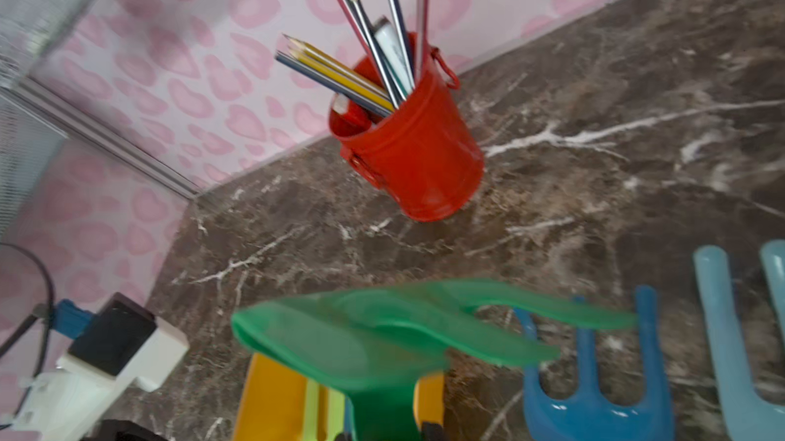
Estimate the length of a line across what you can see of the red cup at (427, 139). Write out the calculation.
True size ≈ 8.9 cm
Edge pixels: (365, 178), (461, 119)
Size in the image = √((461 - 365)² + (178 - 119)²) = 113 px
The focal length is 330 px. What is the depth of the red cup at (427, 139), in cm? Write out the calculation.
Distance = focal length × true size / size in the image = 330 × 8.9 / 113 = 26.0 cm
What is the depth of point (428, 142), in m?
0.25
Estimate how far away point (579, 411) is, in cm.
19.0
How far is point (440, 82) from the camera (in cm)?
24.4
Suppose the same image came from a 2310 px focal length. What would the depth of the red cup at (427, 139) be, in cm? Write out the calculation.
Distance = focal length × true size / size in the image = 2310 × 8.9 / 113 = 181.9 cm
